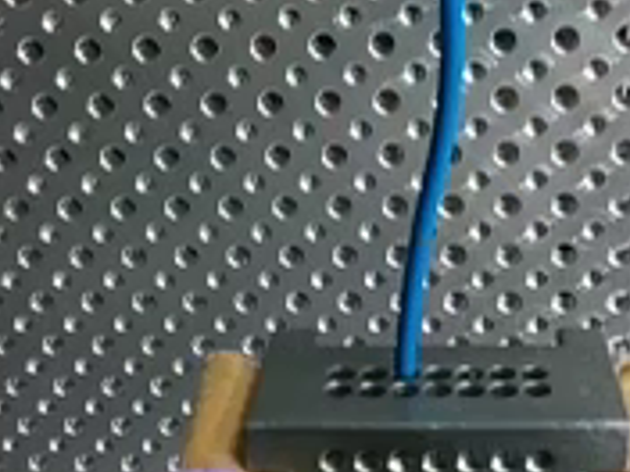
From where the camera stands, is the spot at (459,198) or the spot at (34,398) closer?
the spot at (459,198)
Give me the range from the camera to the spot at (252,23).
about 0.359 metres
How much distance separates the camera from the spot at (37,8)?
about 0.371 metres
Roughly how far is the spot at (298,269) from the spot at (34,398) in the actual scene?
about 0.131 metres
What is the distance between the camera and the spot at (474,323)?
about 0.399 metres
